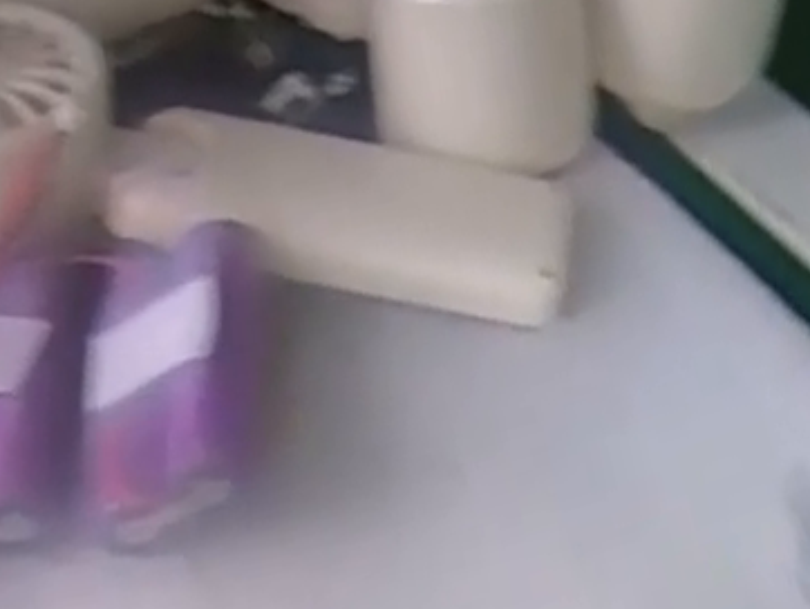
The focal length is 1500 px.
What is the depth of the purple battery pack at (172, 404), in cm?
31.2
